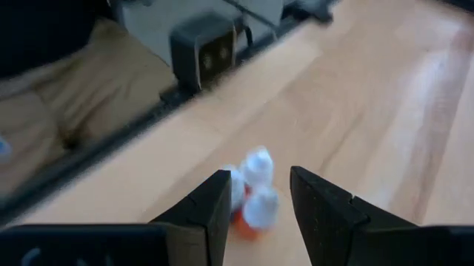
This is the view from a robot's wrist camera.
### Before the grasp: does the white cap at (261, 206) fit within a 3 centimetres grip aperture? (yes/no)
yes

